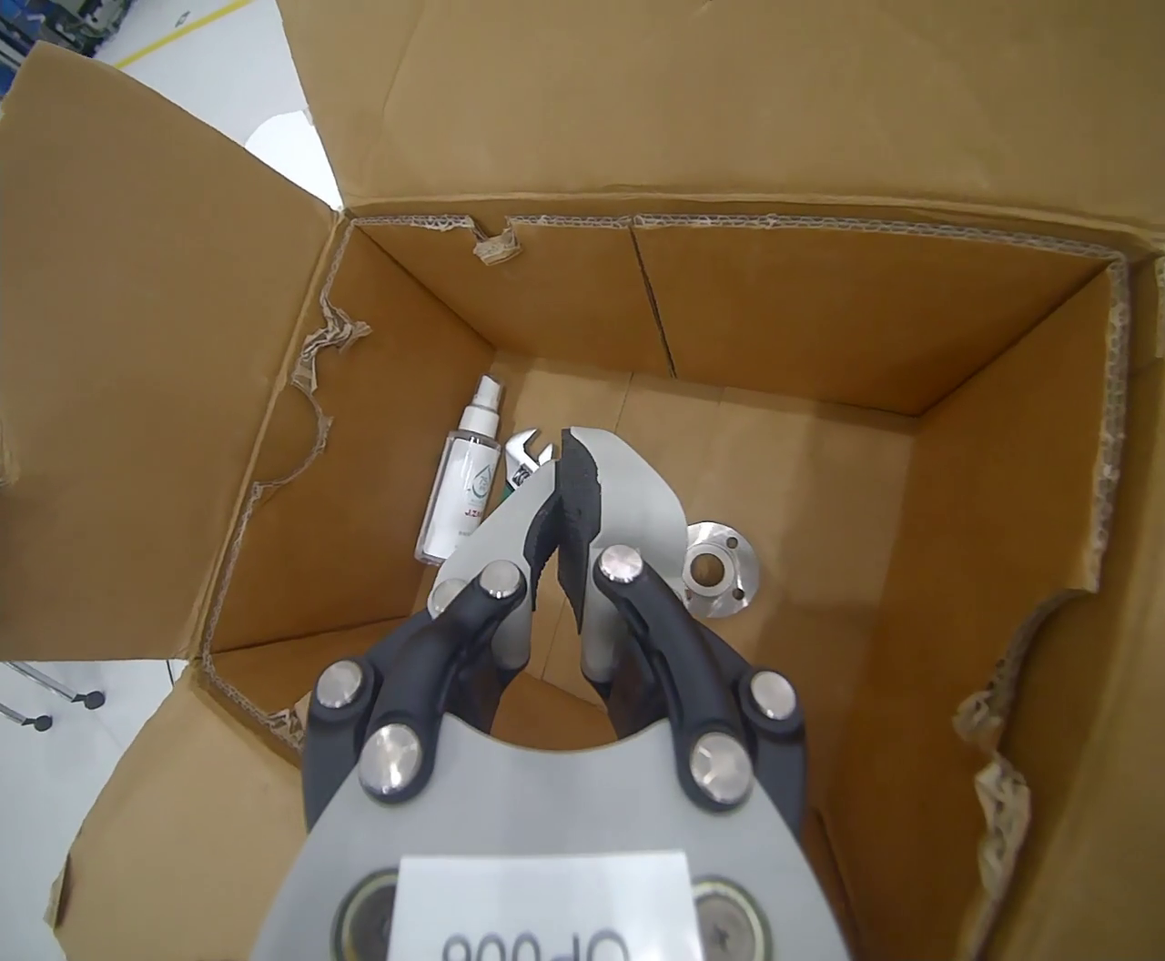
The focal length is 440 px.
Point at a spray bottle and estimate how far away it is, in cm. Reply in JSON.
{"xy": [464, 483], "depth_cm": 29.0}
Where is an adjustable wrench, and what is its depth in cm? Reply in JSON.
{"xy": [523, 455], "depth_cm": 30.5}
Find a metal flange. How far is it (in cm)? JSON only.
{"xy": [719, 569], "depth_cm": 25.4}
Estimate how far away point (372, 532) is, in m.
0.273
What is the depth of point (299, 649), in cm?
23.0
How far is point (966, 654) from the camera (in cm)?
13.8
